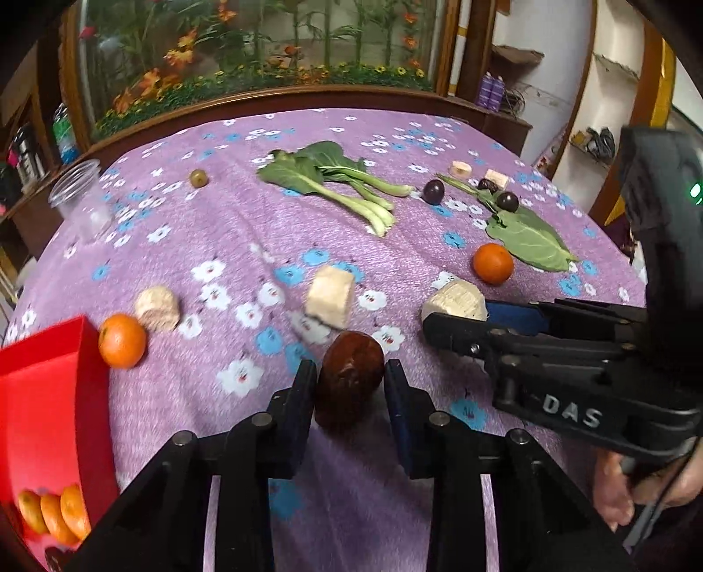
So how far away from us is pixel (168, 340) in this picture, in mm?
145
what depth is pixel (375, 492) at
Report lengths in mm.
103
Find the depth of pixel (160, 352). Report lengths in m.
0.139
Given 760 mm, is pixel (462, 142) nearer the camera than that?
Yes.
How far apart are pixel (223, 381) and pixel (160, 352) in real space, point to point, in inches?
2.1
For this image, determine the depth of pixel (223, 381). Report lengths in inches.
5.3
